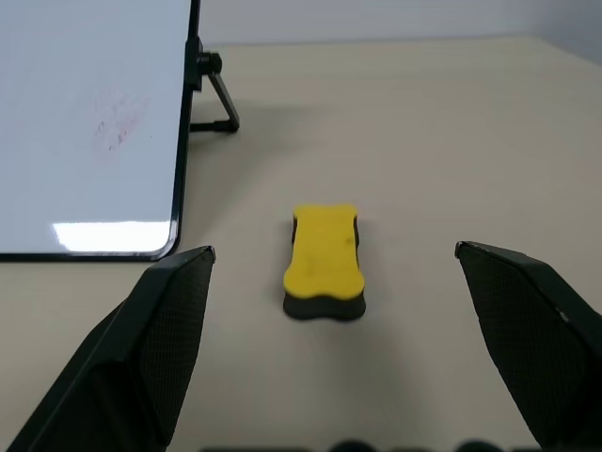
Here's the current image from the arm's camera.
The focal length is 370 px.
From the lens, the eraser at (324, 259) is about 7.9 in away.
How much farther the spot at (145, 39) is than the spot at (479, 298) from the camera: 6.5 in.
Looking through the camera, the spot at (49, 265) is about 9.2 in away.
In this photo, of the spot at (198, 291) and the spot at (139, 22), the more distant one is the spot at (139, 22).
The distance between the camera and the spot at (103, 343) comes out to 2.3 in.
In camera coordinates, the spot at (503, 369) has a depth of 3.2 in.
The segment joining the spot at (198, 291) and the eraser at (324, 259) has a length of 4.7 in.
